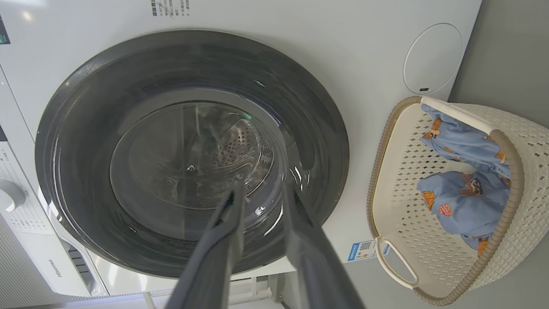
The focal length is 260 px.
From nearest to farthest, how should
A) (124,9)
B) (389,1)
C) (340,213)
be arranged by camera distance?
1. (124,9)
2. (389,1)
3. (340,213)

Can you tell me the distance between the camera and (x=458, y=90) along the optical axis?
1.543ft

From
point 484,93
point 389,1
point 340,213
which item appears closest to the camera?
point 389,1

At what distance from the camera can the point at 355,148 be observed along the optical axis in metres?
0.47

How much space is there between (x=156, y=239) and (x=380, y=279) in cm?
60.9

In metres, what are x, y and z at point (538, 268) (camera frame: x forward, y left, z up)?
(0.373, -0.360, -0.155)

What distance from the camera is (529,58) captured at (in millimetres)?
359

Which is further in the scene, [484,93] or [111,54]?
[484,93]

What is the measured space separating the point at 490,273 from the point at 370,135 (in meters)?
0.24

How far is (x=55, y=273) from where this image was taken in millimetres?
489

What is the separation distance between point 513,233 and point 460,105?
0.16 meters

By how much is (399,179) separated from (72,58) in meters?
0.55

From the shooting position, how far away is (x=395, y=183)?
1.685ft

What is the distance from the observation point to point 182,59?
304 mm

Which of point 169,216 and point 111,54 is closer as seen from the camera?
point 111,54

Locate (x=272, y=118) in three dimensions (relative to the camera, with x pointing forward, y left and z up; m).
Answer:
(0.378, 0.002, 0.051)

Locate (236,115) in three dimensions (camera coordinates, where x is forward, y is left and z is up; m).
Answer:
(0.430, 0.061, 0.064)

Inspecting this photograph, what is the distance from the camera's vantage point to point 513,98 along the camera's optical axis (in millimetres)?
385

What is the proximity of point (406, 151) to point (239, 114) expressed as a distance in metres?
0.30

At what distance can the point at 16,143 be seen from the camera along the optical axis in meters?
0.34

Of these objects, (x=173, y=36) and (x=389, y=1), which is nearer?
(x=173, y=36)

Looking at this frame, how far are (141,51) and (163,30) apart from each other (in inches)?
1.61

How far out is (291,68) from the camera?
0.32m
